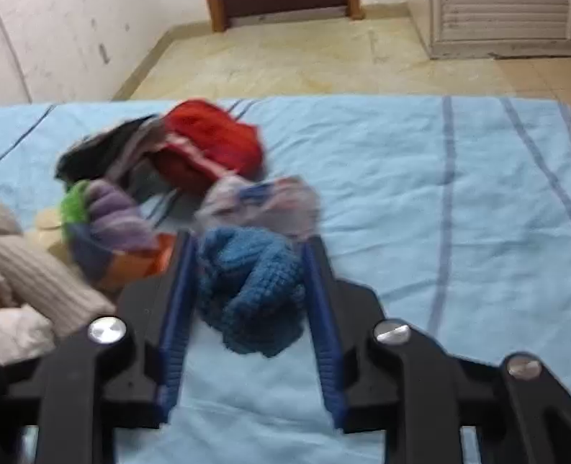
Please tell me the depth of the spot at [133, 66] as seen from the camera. 2062 millimeters from the camera.
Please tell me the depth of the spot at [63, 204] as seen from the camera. 190 millimeters from the camera.
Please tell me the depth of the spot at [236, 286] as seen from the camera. 111 millimeters from the camera.
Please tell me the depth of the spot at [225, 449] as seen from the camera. 162 millimeters from the camera.
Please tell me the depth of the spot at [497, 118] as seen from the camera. 280 millimeters from the camera.
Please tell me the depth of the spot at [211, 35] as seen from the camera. 2432 millimeters from the camera.
